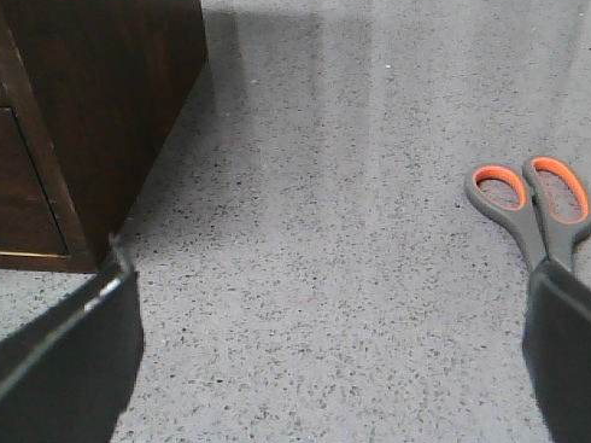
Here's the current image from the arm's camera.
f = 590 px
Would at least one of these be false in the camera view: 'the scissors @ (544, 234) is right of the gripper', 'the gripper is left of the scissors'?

no

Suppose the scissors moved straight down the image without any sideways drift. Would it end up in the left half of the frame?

no

